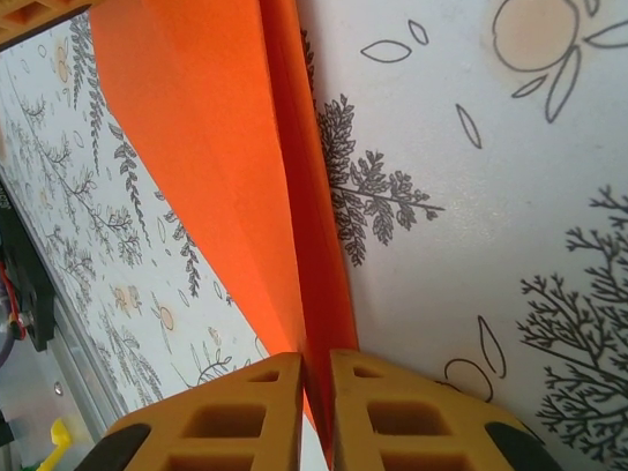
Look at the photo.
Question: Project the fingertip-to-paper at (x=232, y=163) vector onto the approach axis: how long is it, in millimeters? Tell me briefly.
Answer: 24 mm ahead.

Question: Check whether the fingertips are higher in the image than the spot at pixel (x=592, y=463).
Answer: Yes.

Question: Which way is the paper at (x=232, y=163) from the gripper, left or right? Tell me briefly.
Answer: Left, as far as I can tell.

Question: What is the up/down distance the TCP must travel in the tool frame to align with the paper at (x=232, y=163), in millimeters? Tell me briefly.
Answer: 37 mm up relative to the gripper axis.

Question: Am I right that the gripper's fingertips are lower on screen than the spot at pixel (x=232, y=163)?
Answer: Yes.

